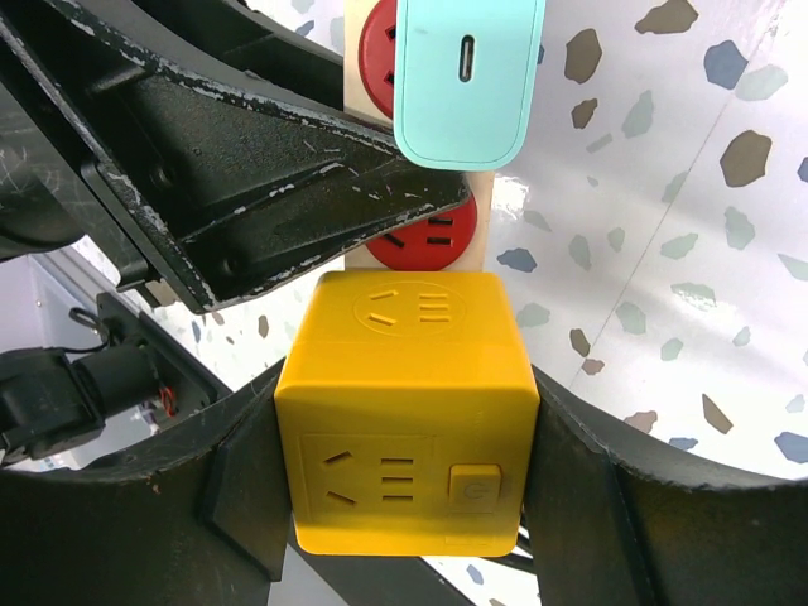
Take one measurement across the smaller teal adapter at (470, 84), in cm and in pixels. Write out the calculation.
True size ≈ 2.7 cm
Opposite edges: (395, 82), (533, 86)
Apparent size = √((533 − 395)² + (86 − 82)²) = 138 px
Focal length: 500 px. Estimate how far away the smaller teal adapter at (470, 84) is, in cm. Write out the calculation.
Distance from the camera = focal length × true size ÷ apparent size = 500 × 2.7 ÷ 138 = 9.8 cm
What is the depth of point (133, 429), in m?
0.593
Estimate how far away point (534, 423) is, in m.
0.111
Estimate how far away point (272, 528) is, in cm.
10.9
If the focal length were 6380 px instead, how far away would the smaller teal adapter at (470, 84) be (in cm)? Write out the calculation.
Distance from the camera = focal length × true size ÷ apparent size = 6380 × 2.7 ÷ 138 = 124.8 cm
